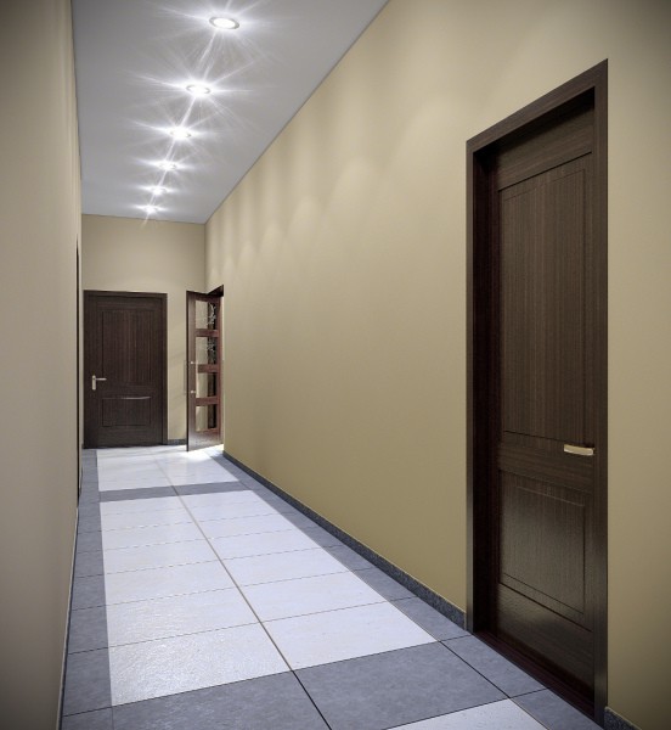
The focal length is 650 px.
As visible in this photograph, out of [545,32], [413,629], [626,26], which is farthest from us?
[413,629]

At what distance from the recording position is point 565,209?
8.09 ft

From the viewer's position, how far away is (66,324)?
3232mm

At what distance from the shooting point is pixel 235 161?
668cm

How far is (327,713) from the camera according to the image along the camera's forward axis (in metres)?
2.27

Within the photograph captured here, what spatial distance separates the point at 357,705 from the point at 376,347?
205cm

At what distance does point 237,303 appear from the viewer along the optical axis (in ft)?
24.3

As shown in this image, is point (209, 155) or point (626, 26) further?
point (209, 155)

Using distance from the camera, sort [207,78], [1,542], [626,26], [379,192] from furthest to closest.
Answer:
[207,78]
[379,192]
[626,26]
[1,542]

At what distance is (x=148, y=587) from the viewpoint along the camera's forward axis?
352 centimetres

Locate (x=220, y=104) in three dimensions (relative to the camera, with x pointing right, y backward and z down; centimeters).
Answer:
(-92, -522, -209)

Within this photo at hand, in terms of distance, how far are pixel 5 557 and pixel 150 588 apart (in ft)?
8.72

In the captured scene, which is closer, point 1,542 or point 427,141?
point 1,542

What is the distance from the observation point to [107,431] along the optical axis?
9242mm

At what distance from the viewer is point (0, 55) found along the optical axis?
103 cm

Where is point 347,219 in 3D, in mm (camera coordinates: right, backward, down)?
(75, -4262, -949)

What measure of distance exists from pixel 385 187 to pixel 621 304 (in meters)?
1.94

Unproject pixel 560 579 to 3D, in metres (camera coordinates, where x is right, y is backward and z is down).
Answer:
(0.86, -2.49, 0.82)

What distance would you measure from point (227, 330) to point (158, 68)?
148 inches

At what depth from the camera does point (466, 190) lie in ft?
9.75

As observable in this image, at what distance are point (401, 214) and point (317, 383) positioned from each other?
5.56 feet

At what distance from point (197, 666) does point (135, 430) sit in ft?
23.5

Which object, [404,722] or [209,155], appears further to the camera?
[209,155]
